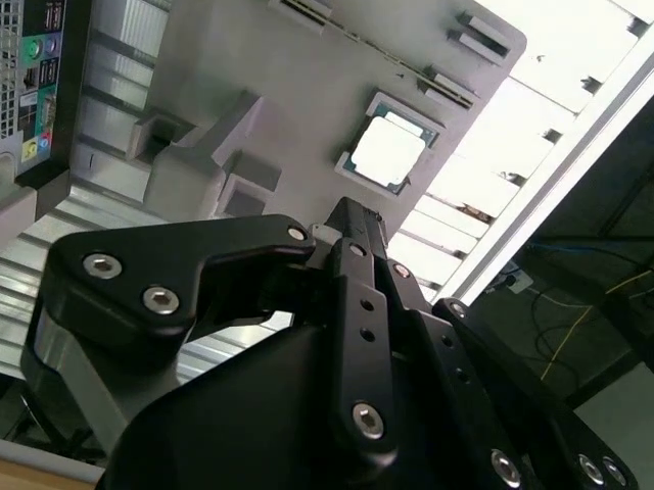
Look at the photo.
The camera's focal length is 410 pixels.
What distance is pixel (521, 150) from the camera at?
30.7 cm
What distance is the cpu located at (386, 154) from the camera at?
29.0 cm
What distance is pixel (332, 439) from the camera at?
6.0 cm
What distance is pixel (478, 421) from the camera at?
7.3 cm
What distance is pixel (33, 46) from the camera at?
23.9 cm
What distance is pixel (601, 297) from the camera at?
134.5 cm
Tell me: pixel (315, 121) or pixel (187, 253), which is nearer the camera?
Pixel (187, 253)
